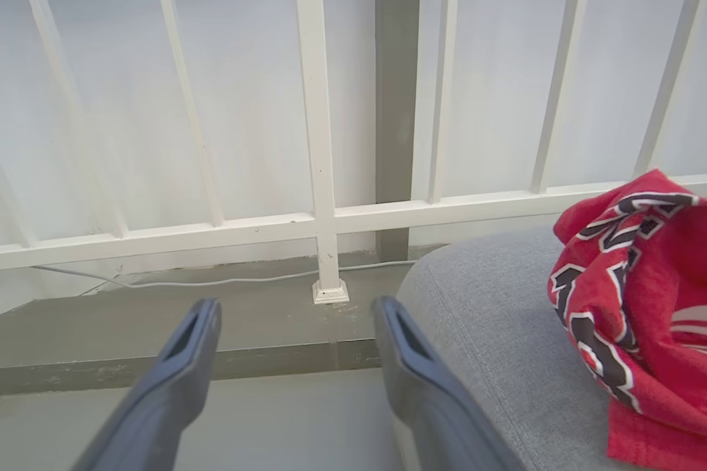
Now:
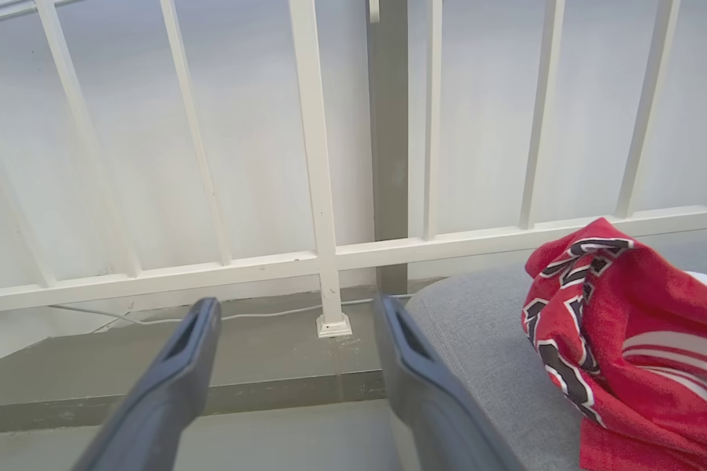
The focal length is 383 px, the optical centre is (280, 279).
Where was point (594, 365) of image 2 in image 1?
[633, 343]
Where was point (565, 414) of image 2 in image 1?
[590, 395]
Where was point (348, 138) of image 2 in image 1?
[351, 92]
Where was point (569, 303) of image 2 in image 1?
[613, 270]
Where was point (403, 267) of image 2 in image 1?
[405, 231]
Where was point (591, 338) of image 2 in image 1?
[632, 311]
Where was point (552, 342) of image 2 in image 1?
[589, 315]
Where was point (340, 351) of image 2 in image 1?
[336, 318]
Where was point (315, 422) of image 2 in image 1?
[308, 390]
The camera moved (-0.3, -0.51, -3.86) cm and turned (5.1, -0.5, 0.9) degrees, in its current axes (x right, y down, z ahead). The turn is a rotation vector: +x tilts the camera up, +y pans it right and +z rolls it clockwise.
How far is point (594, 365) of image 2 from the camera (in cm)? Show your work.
Match in image 1: (633, 343)
Lens distortion: too large to triangulate
Depth: about 23.1 cm
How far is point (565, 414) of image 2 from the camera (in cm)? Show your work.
Match in image 1: (590, 395)
Lens distortion: too large to triangulate
Depth: about 26.5 cm
